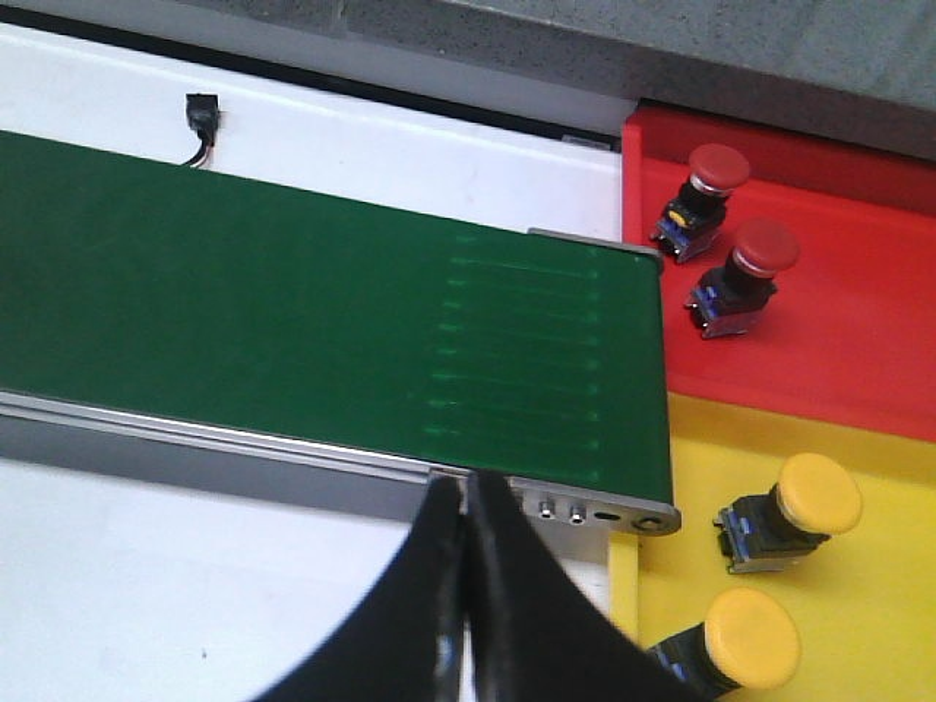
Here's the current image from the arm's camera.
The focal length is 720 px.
Operator: Robot, how far are your fingertips from the red tray near x=840, y=351?
Robot: around 42.6 cm
Operator: Quick one: lateral offset from the jaws to the yellow button near x=752, y=639?
Robot: 10.8 cm to the right
Operator: What's the fingertip-to-target distance if the target is the red button near x=717, y=164?
Robot: around 38.7 cm
